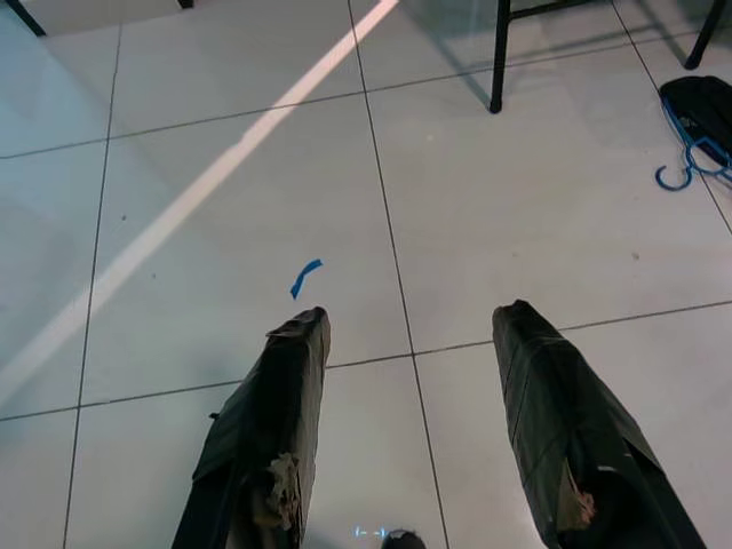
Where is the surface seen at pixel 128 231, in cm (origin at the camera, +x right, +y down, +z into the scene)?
(-43.3, -7.8, 83.3)

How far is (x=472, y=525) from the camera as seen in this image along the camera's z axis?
23.95 inches

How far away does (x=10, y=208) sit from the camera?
2.859 feet

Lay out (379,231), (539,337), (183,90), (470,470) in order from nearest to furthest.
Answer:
(539,337)
(470,470)
(379,231)
(183,90)

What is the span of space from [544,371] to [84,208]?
3.186ft

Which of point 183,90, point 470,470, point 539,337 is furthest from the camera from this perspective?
point 183,90

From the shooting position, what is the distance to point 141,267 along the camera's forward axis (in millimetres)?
805

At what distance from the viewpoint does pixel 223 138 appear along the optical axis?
0.883 metres

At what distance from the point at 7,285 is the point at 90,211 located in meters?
0.189

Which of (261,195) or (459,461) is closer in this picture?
(459,461)

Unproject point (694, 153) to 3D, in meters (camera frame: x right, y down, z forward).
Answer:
(0.561, -0.209, 0.790)

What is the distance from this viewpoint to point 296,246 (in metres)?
0.792

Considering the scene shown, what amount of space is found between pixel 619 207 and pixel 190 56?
88.6 cm

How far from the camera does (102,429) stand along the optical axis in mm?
699

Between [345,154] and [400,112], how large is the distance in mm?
137

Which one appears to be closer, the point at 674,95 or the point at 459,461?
the point at 459,461

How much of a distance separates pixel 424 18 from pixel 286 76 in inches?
12.27

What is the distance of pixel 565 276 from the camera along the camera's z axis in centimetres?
73.5

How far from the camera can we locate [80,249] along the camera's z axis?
2.718ft

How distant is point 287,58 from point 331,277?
0.491 meters

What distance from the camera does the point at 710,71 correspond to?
2.800 feet

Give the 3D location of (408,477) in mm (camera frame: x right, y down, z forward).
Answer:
(56, 279, 637)
